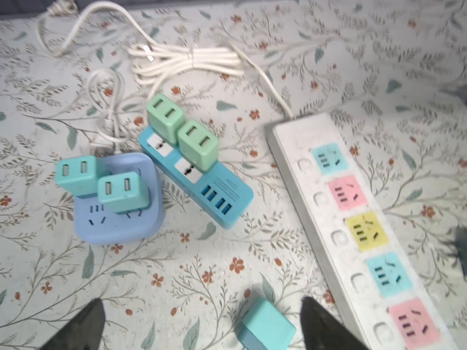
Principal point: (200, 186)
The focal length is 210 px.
**quick one: x, y, z of the white power strip from the camera in inches? axes x right, y down, z forward.**
(7.0, 4.4, 7.9)

**The teal cube plug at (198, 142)'s position minus the fingertip position, in camera axes x right, y down, z forward, units of inches: what is it?**
(-0.1, -3.7, 4.8)

